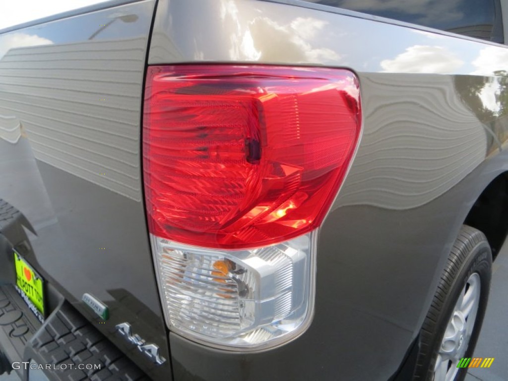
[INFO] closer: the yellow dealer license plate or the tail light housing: The tail light housing.
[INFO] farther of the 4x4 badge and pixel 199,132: The 4x4 badge.
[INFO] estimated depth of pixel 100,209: 1.2 metres.
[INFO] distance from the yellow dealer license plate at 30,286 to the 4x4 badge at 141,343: 0.5 metres.
